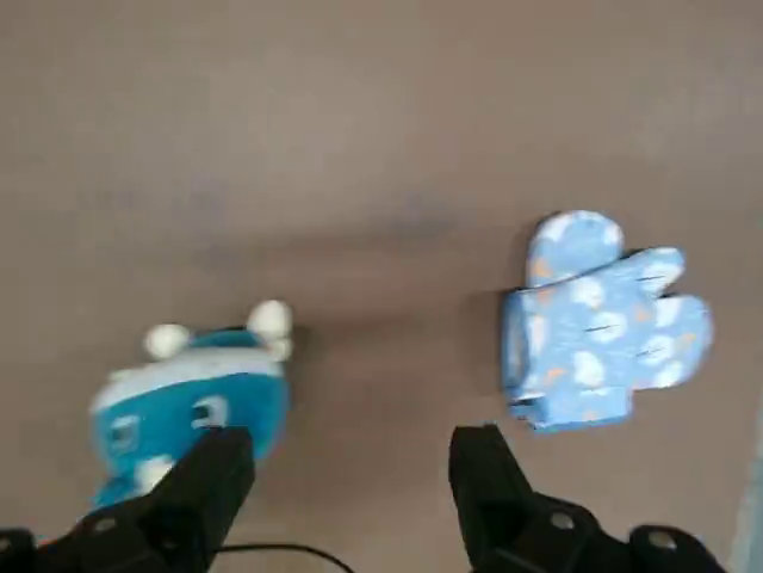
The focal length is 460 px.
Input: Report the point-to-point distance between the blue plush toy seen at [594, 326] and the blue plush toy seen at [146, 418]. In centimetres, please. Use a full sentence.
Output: The segment joining the blue plush toy seen at [594, 326] and the blue plush toy seen at [146, 418] has a length of 44.0 centimetres.
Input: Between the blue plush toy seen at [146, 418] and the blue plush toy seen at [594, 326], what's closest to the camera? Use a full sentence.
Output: Of the blue plush toy seen at [146, 418] and the blue plush toy seen at [594, 326], the lower depth value goes to the blue plush toy seen at [146, 418].
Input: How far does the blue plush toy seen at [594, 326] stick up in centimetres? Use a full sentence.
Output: The blue plush toy seen at [594, 326] stands 5.1 centimetres high.
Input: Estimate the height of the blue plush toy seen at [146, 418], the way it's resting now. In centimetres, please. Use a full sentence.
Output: As it sits, the blue plush toy seen at [146, 418] is 19.4 centimetres tall.
